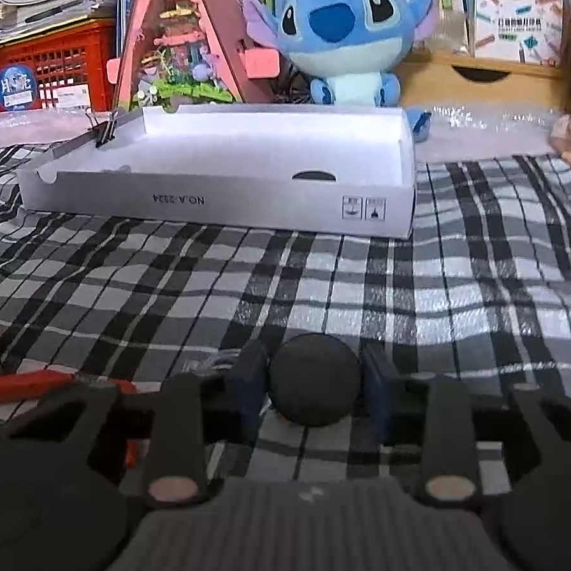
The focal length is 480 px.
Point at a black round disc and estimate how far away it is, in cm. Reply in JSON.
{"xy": [313, 371], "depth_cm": 14.6}
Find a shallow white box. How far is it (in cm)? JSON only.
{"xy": [281, 184], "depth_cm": 29.3}
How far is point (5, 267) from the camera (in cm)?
26.6
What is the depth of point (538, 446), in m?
0.062
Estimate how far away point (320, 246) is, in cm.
28.9
